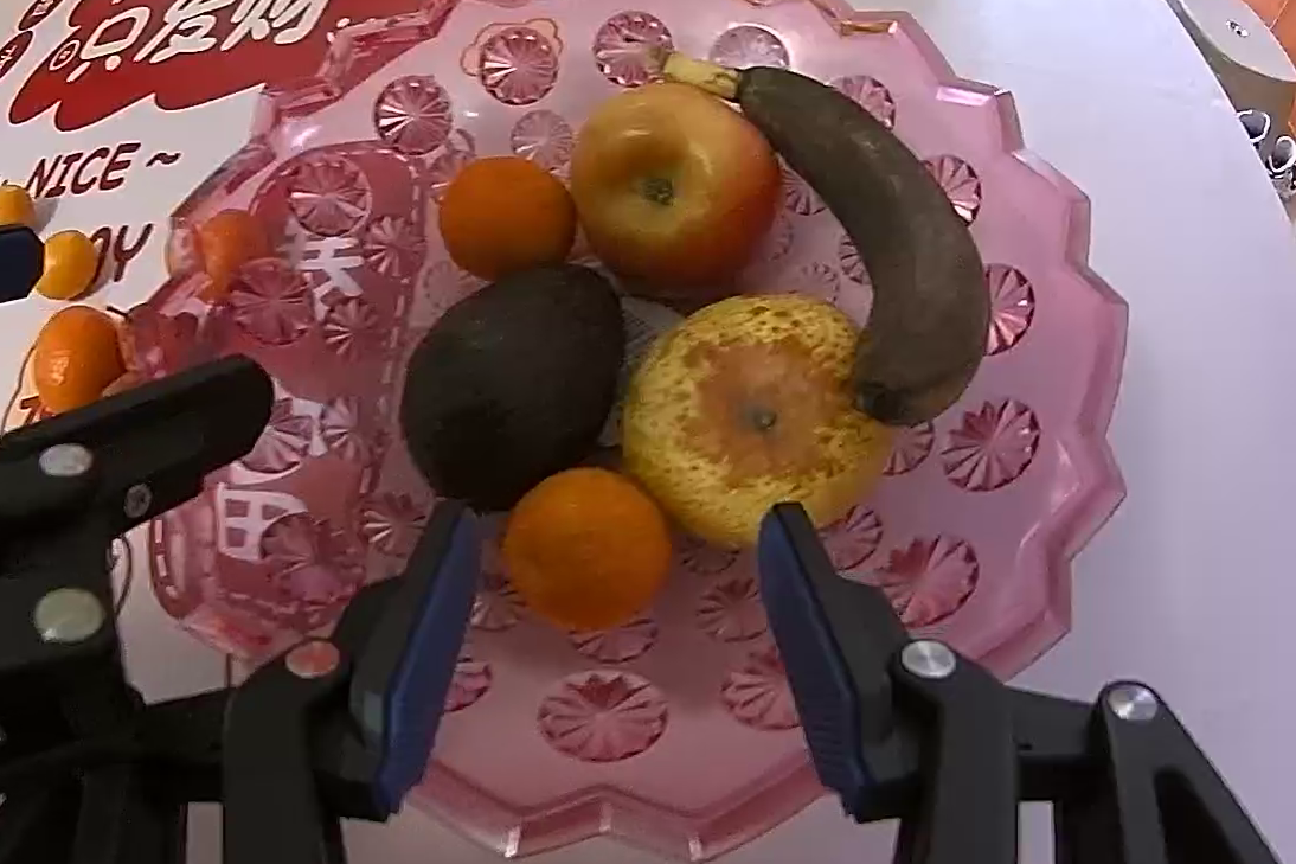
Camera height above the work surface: 21.4 centimetres
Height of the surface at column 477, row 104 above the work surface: 3.7 centimetres
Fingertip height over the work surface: 8.3 centimetres
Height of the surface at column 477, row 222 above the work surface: 4.3 centimetres
